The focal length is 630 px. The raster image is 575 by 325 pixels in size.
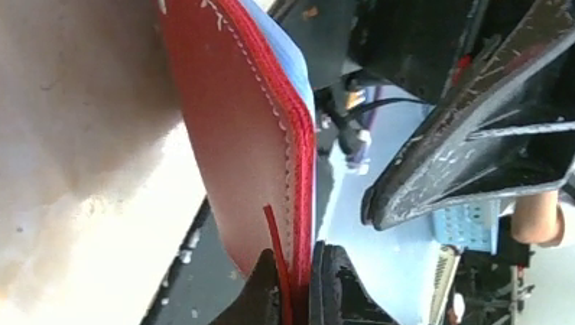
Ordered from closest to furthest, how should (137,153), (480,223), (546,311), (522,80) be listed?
(522,80) → (137,153) → (480,223) → (546,311)

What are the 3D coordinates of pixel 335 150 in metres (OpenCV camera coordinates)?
(0.033, -0.008, 0.425)

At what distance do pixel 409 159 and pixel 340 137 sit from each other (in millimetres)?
253

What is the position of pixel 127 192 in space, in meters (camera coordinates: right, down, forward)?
(-0.056, 0.011, 0.222)

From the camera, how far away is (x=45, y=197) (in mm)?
184

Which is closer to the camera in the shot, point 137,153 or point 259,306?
point 259,306

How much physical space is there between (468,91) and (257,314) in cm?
9.7

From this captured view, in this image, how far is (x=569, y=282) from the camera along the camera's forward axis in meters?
4.93

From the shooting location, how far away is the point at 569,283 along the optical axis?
493.1 cm

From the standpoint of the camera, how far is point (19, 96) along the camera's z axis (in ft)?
0.57

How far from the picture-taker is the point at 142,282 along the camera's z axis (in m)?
0.23

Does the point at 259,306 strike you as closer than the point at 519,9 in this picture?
Yes

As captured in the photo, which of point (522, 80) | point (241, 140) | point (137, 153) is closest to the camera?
point (241, 140)

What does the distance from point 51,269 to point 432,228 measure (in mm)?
729

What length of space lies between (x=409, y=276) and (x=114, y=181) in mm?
550

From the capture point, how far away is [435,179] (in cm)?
17.6

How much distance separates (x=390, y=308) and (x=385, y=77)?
416mm

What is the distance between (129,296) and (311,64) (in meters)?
0.11

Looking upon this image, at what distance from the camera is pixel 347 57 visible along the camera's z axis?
0.796ft

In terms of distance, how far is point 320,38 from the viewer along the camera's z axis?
8.82 inches

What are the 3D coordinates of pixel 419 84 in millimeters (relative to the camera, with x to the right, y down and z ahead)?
(51, -30, 238)

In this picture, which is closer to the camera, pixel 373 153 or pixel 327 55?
pixel 327 55

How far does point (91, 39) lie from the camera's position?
0.665 ft
